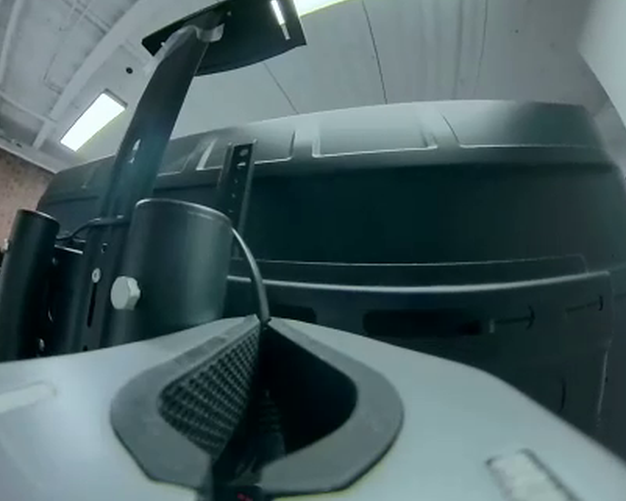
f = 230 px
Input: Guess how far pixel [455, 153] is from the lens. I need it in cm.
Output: 21.9 cm
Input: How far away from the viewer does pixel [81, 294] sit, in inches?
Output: 5.2 in
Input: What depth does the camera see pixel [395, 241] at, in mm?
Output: 211 mm
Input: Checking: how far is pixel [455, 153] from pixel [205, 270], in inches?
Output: 10.0 in
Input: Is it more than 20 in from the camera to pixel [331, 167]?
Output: nope
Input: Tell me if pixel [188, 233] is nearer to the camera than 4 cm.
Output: nope
